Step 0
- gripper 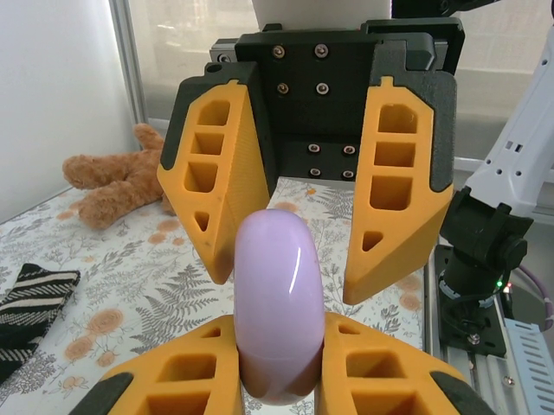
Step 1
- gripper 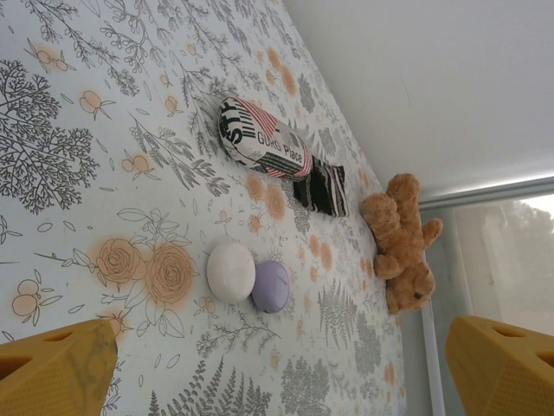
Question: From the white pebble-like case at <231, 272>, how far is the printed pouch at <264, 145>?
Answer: 12.0 centimeters.

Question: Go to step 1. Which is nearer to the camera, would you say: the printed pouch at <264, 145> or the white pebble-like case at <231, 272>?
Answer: The white pebble-like case.

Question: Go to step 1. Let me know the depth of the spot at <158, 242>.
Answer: 23.2 centimeters.

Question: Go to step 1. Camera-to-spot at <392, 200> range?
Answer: 65.3 centimeters.

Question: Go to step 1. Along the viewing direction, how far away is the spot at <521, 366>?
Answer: 6.6 centimeters.

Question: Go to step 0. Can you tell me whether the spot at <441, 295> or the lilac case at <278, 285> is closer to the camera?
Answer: The lilac case at <278, 285>.

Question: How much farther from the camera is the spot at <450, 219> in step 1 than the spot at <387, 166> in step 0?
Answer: 91.1 centimeters.

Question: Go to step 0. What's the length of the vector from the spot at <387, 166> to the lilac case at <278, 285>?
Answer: 4.8 centimeters.

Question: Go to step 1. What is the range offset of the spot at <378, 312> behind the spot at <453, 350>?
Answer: 57.8 centimeters.

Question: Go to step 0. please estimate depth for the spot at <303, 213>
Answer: 64.7 centimeters.

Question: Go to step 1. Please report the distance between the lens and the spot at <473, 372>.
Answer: 8.1 centimeters.

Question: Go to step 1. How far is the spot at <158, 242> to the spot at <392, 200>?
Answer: 52.3 centimeters.

